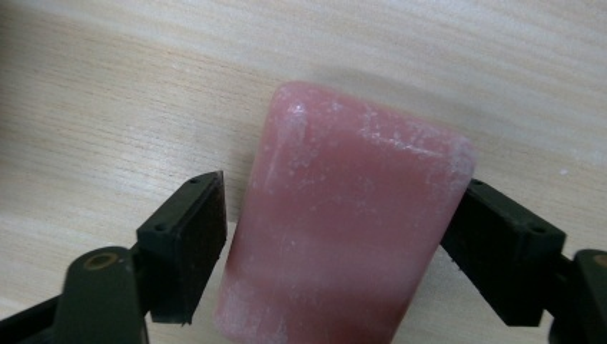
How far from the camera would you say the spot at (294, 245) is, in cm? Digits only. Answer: 6.8
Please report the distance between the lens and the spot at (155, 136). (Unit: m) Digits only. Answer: 0.105
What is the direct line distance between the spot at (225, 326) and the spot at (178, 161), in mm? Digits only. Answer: 57
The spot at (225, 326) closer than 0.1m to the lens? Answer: Yes.
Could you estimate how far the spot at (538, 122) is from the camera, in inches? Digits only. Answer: 3.8
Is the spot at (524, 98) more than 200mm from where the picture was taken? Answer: No.
